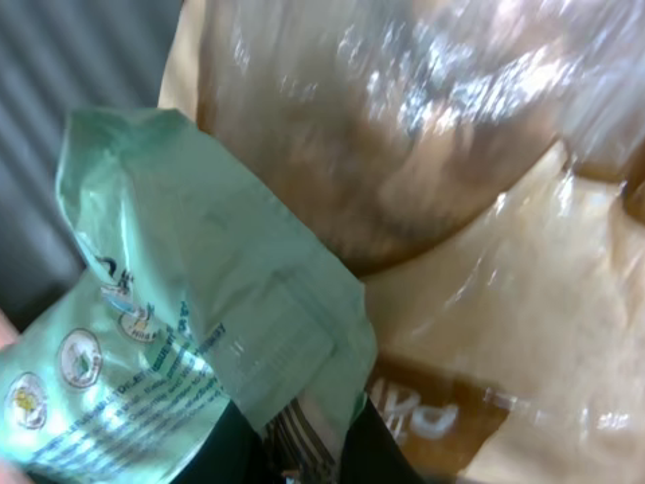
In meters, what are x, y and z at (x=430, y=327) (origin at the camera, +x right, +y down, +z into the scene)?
(0.031, 0.025, 0.127)

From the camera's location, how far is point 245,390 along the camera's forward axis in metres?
0.07

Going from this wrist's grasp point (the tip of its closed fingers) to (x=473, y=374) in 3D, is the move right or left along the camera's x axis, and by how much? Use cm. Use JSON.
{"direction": "right", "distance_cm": 4.8}

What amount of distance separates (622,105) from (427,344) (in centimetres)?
7.9

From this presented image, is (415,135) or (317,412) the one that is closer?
(317,412)

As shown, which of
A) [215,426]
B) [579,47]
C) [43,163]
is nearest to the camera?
[215,426]

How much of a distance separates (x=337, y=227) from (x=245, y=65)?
49mm

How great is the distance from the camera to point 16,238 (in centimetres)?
13.1

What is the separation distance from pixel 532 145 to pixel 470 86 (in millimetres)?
23

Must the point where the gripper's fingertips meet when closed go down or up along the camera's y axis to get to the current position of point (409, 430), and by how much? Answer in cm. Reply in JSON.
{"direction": "down", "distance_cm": 2.0}

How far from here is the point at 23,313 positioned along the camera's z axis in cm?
12.9

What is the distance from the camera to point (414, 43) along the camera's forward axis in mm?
108

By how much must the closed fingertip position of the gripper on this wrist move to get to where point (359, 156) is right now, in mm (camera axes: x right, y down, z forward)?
(14, -57, 22)

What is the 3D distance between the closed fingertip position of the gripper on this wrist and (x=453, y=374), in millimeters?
54

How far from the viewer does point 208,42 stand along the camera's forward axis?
10.9cm

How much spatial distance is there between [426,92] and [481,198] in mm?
32

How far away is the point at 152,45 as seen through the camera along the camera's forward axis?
11.0 centimetres

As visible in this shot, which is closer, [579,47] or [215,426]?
[215,426]

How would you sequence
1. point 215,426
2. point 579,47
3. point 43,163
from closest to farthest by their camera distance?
point 215,426
point 579,47
point 43,163

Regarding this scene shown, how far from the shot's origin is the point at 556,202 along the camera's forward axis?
117mm

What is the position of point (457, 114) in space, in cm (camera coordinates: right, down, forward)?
(3.4, -3.2, 11.1)

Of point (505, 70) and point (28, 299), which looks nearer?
point (505, 70)

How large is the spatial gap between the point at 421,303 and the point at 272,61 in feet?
0.25

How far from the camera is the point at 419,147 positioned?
0.12 meters

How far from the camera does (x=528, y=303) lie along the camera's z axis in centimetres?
12.3

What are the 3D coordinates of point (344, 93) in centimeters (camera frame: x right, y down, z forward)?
(0.6, -3.9, 11.4)

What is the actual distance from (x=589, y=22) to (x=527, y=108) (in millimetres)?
22
